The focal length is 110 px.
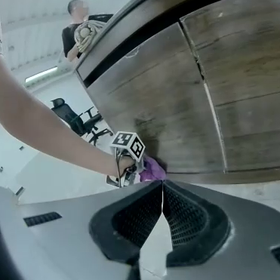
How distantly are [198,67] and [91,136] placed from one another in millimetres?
2293

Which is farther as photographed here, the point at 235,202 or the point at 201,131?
the point at 201,131

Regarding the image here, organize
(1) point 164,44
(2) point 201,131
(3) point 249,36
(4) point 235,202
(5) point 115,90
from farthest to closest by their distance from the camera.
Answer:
(5) point 115,90, (2) point 201,131, (1) point 164,44, (3) point 249,36, (4) point 235,202

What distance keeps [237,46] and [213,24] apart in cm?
5.8

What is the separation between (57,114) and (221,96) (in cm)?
230.4

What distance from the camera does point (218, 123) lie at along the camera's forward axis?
0.231 meters

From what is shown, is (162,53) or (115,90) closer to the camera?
(162,53)

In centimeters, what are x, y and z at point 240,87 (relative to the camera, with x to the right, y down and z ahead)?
(19.5, -9.9, 15.5)

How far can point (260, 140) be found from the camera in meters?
0.190

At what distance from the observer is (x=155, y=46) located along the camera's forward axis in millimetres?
191

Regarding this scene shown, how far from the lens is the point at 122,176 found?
1.130 feet

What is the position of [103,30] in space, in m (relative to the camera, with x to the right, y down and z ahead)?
(-0.107, -0.264, 0.209)

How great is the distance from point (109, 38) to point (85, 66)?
0.468 feet

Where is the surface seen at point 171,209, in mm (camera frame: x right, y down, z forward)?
(26, 64, 95)

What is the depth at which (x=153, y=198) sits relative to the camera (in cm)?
9.8

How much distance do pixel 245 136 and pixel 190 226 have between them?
272 mm

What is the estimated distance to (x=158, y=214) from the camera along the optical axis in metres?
0.105

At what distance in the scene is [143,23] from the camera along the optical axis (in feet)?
0.538

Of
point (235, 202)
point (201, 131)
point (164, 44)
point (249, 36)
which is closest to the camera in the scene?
point (235, 202)

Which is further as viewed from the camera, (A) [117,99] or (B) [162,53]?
(A) [117,99]

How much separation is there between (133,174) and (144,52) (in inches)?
13.41

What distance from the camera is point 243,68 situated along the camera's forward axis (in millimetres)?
129

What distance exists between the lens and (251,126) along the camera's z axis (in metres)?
0.186
